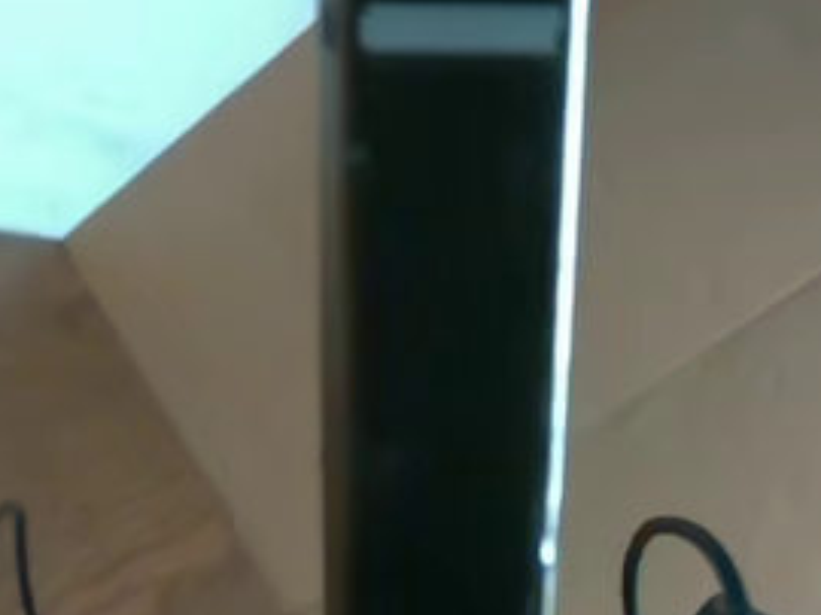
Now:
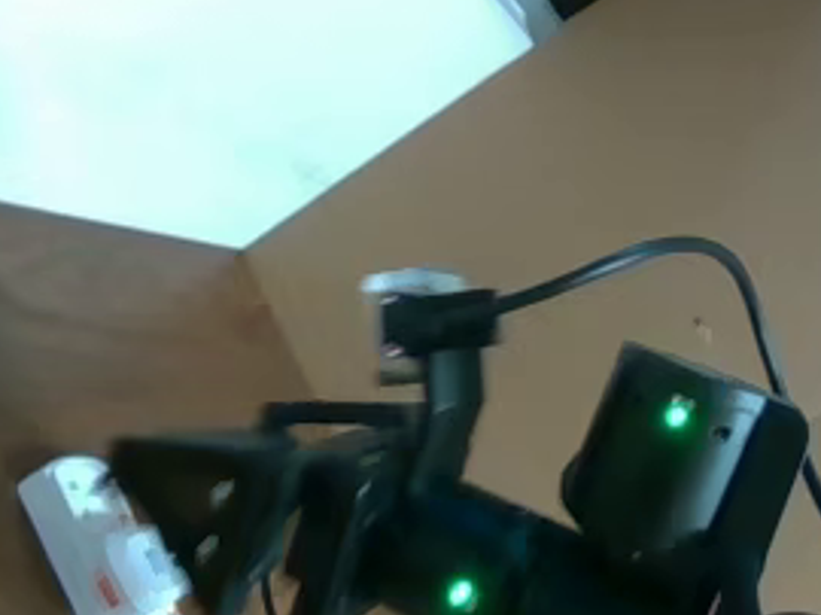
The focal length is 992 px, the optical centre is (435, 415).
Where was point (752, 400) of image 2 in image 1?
moved
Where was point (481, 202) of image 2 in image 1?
[311, 167]
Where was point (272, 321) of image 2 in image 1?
[98, 315]
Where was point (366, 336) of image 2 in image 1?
[201, 323]
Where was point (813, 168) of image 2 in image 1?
[653, 104]
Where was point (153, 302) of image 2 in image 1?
out of view
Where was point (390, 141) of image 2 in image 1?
[208, 109]
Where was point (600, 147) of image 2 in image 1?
hidden
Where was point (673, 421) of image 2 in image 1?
moved
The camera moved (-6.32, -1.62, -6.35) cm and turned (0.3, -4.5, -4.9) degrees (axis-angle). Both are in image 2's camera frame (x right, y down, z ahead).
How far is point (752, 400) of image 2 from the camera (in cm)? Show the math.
Same point in image 1: it moved, so can't triangulate
Depth by eye ≈ 30.1 cm
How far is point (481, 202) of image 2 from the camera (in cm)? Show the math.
Same point in image 1: (311, 167)
Lens distortion: small
With the camera's turn undone = (311, 167) rotated by (-0.3, 4.5, 4.9) degrees = (411, 168)
Parallax in x = 411 - 481 = -70 px
Pixels from centre = 411 - 435 = -24 px
Depth = (focal length × move right - pixels from centre × move ahead) / parallax = (992 × (-6.32) - (-24) × (-6.35)) / (-70) = (-6269.44 - 152.4) / (-70) = -6421.84 / (-70) = 91.7 cm
